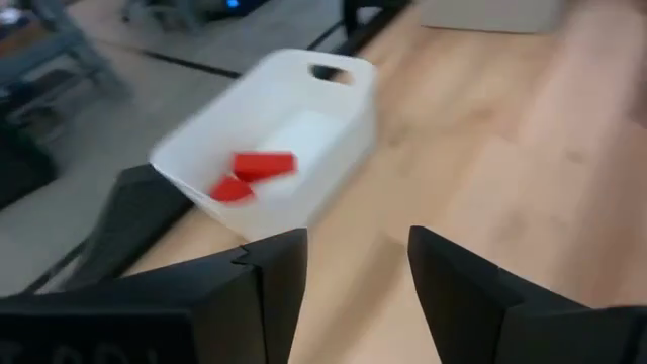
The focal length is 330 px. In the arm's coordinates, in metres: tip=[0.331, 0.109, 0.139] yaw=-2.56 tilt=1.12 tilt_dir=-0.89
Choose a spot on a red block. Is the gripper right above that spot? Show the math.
Red block: pixel (259, 166)
Where the gripper would land: below the image
Gap right in the image: about -0.110 m
Gap up in the image: about 0.191 m
Image right, in the arm's axes = (cos(yaw), sin(yaw)) = (cos(-2.56), sin(-2.56)) = (-0.836, -0.549)
Image up, in the arm's axes = (-sin(yaw), cos(yaw)) = (0.549, -0.836)
Move = gap right * image right + gap up * image up = -0.110 * (-0.836, -0.549) + 0.191 * (0.549, -0.836) = (0.197, -0.099) m
Target = tip + move = (0.331, 0.109) + (0.197, -0.099) = (0.528, 0.010) m
Length of the move = sqrt(0.197^2 + (-0.099)^2) = 0.220 m
Lined up (within 0.02 m)? 0.220 >= 0.02, so no
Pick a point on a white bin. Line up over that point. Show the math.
White bin: pixel (279, 92)
Where the gripper would land: below the image
Gap right in the image: about -0.091 m
Gap up in the image: about 0.288 m
Image right, in the arm's axes = (cos(yaw), sin(yaw)) = (cos(-2.56), sin(-2.56)) = (-0.836, -0.549)
Image up, in the arm's axes = (-sin(yaw), cos(yaw)) = (0.549, -0.836)
Move = gap right * image right + gap up * image up = -0.091 * (-0.836, -0.549) + 0.288 * (0.549, -0.836) = (0.234, -0.191) m
Target = tip + move = (0.331, 0.109) + (0.234, -0.191) = (0.565, -0.082) m
Length of the move = sqrt(0.234^2 + (-0.191)^2) = 0.302 m
Lined up already (within 0.02 m)? 0.302 >= 0.02, so no
